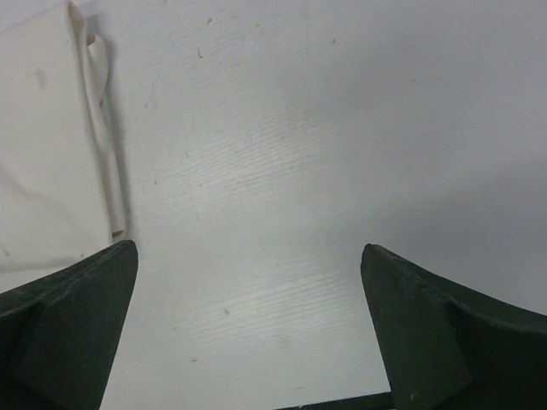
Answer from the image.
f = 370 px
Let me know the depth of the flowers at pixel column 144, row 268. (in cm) flowers not visible
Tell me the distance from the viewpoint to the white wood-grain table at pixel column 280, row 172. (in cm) 30.4 centimetres
